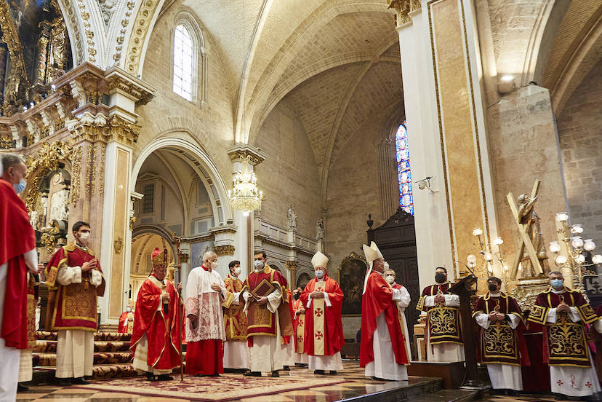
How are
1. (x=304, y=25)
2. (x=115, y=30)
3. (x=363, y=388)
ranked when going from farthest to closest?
(x=304, y=25), (x=115, y=30), (x=363, y=388)

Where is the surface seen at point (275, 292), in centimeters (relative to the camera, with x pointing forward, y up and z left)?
(727, -149, 44)

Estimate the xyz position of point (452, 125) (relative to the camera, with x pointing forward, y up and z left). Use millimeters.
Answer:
(8593, 1244, -2509)

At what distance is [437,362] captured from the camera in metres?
7.25

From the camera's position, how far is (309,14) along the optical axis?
1645 cm

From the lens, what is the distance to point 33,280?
387 centimetres

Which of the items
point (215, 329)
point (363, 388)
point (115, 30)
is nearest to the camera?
point (363, 388)

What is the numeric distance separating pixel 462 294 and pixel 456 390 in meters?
1.56

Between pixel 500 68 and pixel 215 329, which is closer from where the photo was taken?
pixel 215 329

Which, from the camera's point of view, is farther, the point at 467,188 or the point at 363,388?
the point at 467,188

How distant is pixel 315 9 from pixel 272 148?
5027mm

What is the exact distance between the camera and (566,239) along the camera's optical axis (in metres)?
8.17

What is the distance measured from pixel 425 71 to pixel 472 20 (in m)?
1.05

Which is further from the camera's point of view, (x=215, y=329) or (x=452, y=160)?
(x=452, y=160)

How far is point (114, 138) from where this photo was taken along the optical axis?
36.2 ft

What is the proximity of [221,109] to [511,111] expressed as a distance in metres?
9.40

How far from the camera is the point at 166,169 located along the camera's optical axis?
15589 millimetres

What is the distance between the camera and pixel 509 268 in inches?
315

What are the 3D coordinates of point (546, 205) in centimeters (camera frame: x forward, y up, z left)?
(848, -14, -400)

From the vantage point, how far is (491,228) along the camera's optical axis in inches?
313

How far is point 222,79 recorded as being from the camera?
1595cm

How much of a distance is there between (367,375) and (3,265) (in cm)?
583

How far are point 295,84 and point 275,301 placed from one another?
12.4 m
